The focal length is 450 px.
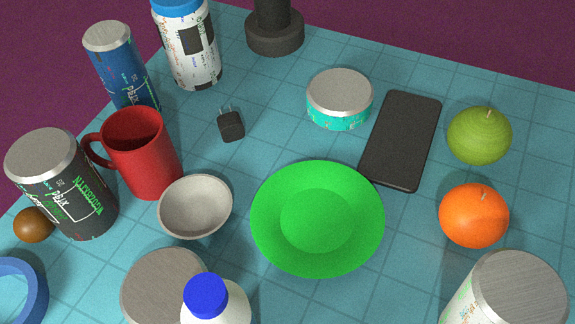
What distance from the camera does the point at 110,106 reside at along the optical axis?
0.61m

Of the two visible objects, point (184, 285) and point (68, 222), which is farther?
point (68, 222)

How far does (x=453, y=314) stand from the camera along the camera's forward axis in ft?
1.21

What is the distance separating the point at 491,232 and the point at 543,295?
4.55 inches

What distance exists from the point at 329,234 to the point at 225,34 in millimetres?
375

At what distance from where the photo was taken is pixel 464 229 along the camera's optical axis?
43.0 cm

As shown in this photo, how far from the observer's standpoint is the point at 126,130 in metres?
0.51

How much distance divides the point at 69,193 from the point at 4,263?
0.11 m

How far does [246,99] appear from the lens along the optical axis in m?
0.61

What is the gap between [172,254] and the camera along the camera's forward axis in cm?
44.1

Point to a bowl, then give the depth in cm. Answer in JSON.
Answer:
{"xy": [194, 206], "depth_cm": 50.9}

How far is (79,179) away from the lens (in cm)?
42.8

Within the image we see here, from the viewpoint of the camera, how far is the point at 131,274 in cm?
43.1

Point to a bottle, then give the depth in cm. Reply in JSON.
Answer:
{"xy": [215, 301], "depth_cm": 31.1}

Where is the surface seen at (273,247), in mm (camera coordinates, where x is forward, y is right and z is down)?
(465, -14, 88)

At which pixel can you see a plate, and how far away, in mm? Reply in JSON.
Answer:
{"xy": [317, 219], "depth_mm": 491}

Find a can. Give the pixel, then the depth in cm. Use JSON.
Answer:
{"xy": [158, 285], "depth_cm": 42.3}

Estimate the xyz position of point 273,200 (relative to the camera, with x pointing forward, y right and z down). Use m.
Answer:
(0.501, -0.015, 0.043)

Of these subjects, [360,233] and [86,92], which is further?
[86,92]

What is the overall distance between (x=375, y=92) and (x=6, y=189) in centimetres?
126.2

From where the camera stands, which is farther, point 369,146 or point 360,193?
point 369,146
